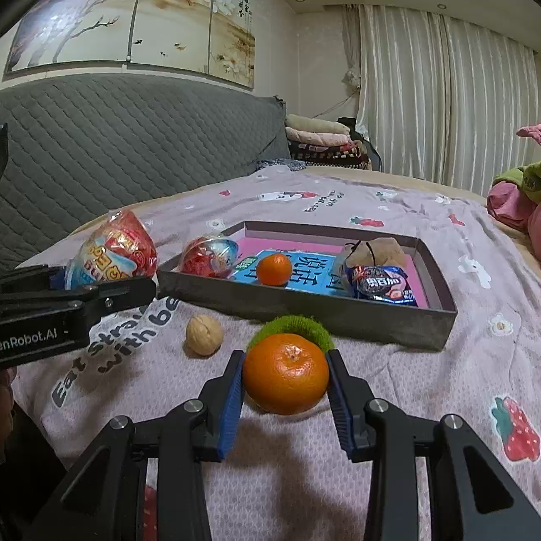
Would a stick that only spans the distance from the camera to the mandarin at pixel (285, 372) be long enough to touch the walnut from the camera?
no
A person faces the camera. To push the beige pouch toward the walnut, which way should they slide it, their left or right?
right
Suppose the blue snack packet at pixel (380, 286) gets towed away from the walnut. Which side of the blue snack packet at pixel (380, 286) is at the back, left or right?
left
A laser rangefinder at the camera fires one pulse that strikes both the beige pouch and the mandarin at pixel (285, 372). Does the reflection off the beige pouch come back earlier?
no
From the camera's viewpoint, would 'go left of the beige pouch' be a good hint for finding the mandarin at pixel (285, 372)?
yes
